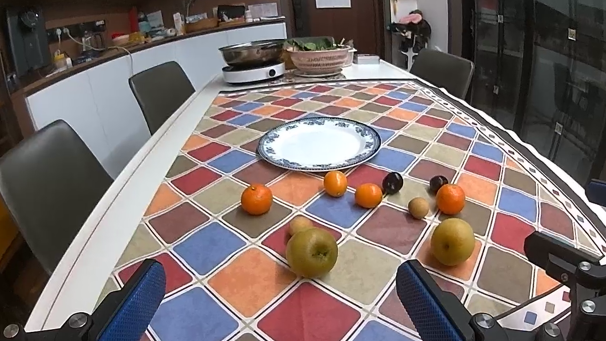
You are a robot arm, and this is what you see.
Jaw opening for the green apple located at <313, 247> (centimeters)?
4.8
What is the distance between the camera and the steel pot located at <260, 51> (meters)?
0.931
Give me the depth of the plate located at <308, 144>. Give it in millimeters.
511
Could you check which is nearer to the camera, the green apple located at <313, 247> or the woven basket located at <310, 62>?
green apple
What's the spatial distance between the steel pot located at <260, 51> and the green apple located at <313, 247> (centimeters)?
86.9
